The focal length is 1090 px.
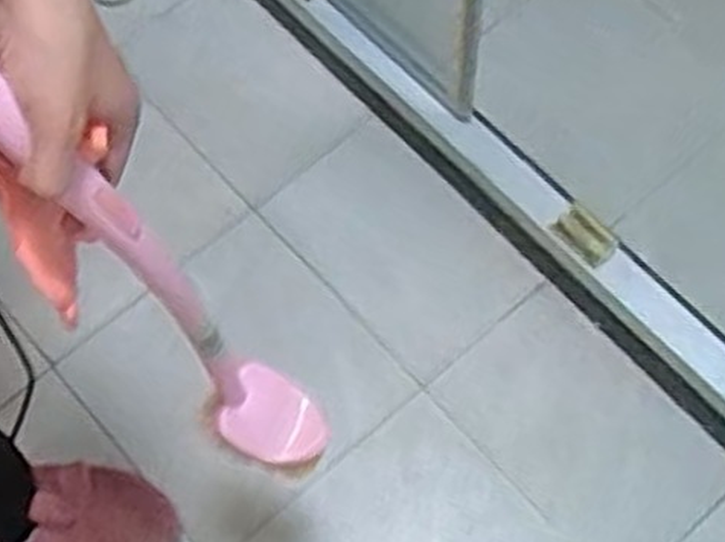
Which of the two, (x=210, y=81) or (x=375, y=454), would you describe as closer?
(x=375, y=454)

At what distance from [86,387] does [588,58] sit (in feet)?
2.511

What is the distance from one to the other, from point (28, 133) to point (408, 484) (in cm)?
83.9

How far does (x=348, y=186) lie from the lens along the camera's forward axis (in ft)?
4.354

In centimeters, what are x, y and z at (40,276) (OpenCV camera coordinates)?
(-15.7, 0.3, 52.8)

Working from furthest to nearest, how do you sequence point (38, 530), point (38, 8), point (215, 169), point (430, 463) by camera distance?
point (215, 169) → point (430, 463) → point (38, 530) → point (38, 8)

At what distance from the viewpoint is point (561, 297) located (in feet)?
4.117

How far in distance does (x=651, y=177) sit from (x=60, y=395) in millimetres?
764

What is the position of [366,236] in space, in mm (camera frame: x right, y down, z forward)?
(4, -41, 1303)

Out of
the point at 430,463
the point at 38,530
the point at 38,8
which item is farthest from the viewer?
the point at 430,463

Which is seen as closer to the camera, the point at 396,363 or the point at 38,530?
the point at 38,530

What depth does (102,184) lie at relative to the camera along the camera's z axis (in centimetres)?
48.9

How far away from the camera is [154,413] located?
4.042 feet

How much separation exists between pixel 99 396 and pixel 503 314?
0.471m

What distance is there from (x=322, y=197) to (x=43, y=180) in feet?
2.913

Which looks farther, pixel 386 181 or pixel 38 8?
pixel 386 181

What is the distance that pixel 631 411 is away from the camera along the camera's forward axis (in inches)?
48.29

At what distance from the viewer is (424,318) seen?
1.262 metres

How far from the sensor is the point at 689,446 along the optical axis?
1.207m

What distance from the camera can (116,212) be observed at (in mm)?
497

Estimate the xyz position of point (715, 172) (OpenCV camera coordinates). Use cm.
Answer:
(43.7, -12.2, 137.8)

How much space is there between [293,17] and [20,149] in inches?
39.20

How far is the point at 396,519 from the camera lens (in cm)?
119.1
